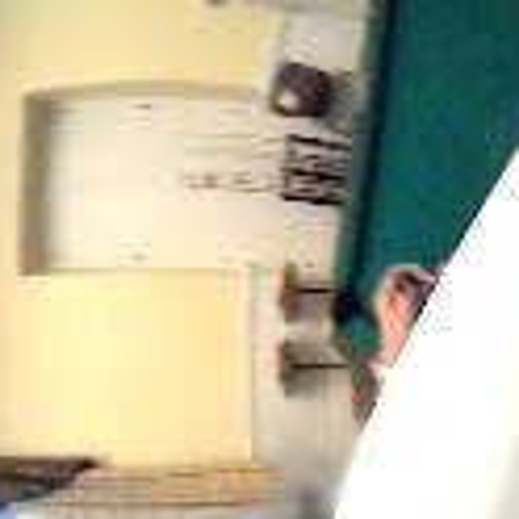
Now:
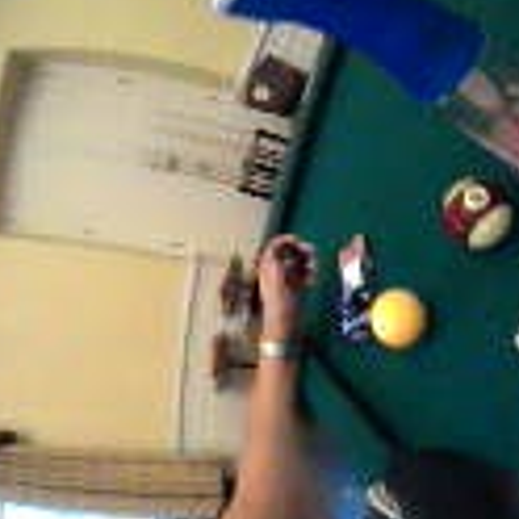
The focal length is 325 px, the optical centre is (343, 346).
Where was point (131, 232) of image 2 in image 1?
[182, 253]
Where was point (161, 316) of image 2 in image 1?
[222, 330]
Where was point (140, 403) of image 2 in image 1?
[212, 416]
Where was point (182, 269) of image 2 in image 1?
[235, 283]
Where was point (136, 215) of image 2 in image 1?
[183, 237]
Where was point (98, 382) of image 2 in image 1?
[169, 401]
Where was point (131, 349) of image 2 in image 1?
[198, 366]
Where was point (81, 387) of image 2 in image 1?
[153, 407]
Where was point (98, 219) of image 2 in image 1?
[147, 246]
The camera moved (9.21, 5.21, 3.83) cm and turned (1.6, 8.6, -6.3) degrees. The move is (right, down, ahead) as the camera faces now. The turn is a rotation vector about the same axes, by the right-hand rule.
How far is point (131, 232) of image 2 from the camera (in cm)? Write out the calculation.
Same point in image 1: (182, 253)
Lens distortion: too large to triangulate
Depth ≈ 213.2 cm
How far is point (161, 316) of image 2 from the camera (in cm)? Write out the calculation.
Same point in image 1: (222, 330)
Lens distortion: too large to triangulate
Depth ≈ 227.8 cm
